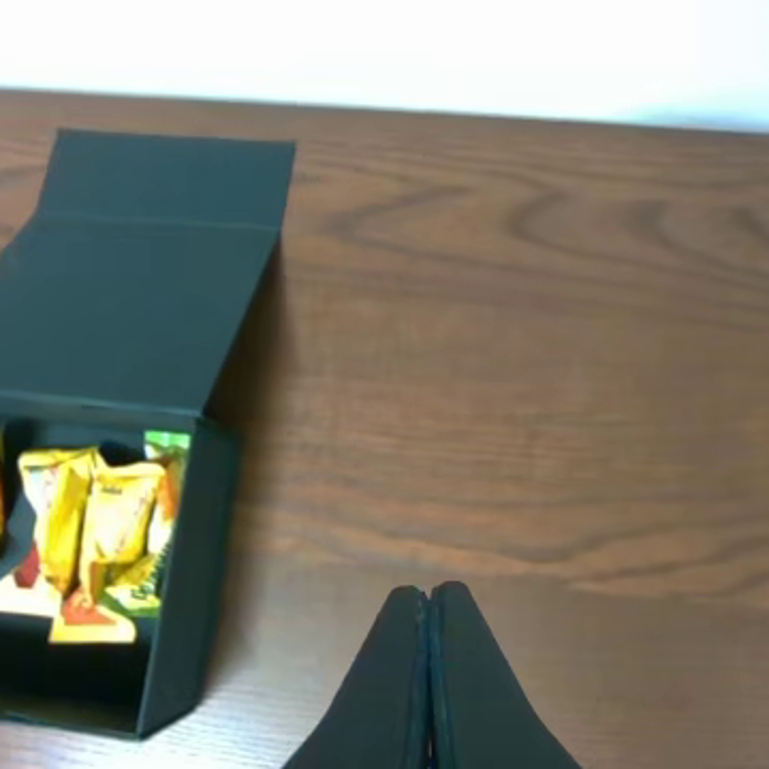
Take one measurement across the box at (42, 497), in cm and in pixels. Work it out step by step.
Real size ≈ 43.2 cm
Edges: (6, 719), (102, 135)
Size in pixels = √((102 - 6)² + (719 - 135)²) = 592 px
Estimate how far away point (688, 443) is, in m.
0.48
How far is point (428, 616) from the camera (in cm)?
8.1
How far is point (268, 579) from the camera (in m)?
0.47
